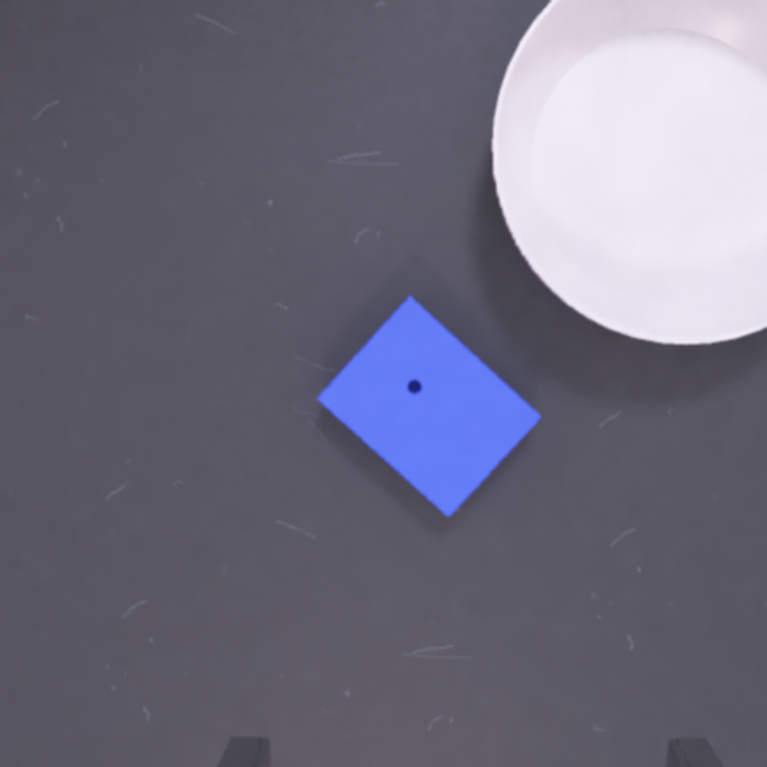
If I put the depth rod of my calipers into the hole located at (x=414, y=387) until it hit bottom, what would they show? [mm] 8 millimetres
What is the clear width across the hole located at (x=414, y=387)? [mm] 6 millimetres
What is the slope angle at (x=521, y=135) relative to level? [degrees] 44°
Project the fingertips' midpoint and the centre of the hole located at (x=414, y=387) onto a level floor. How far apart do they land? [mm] 56 millimetres
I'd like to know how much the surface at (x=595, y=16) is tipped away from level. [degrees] 48°
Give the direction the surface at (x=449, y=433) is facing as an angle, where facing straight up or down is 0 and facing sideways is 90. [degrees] 0°
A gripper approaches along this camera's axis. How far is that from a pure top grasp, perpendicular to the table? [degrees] 4°
